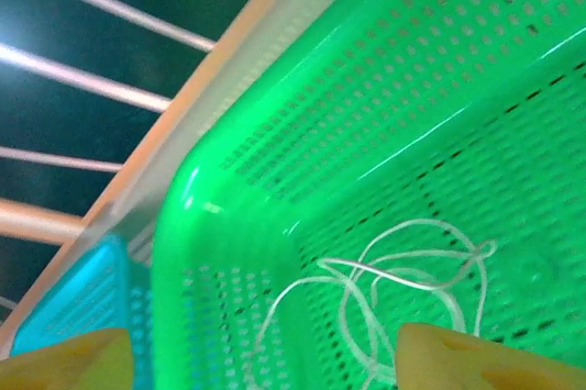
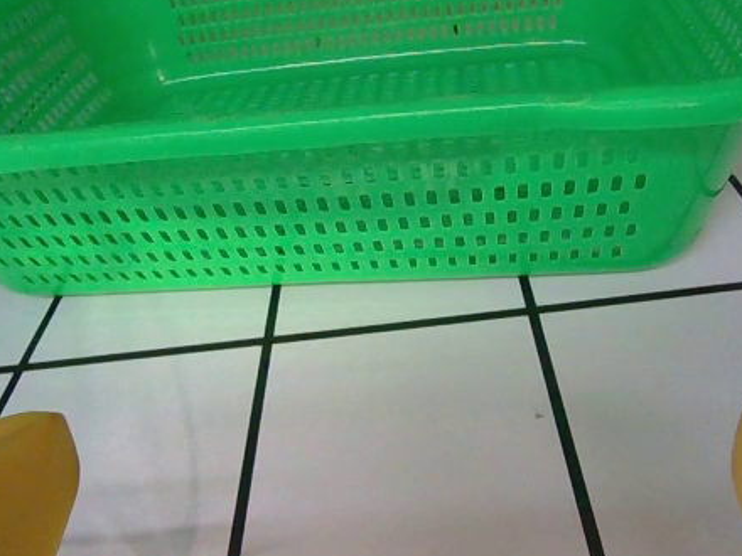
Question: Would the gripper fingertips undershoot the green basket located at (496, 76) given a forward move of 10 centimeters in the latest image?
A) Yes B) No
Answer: A

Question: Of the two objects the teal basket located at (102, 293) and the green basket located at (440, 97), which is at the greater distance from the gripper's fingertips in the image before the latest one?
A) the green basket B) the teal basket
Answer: B

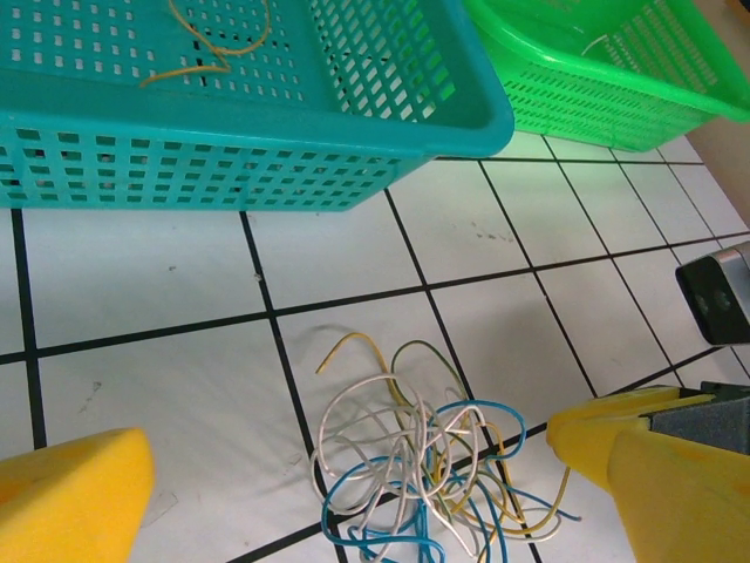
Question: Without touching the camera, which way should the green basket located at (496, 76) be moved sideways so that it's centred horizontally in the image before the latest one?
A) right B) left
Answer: B

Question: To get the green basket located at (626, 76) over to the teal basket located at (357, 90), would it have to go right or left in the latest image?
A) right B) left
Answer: B

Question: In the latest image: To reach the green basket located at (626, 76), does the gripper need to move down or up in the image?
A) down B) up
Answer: B

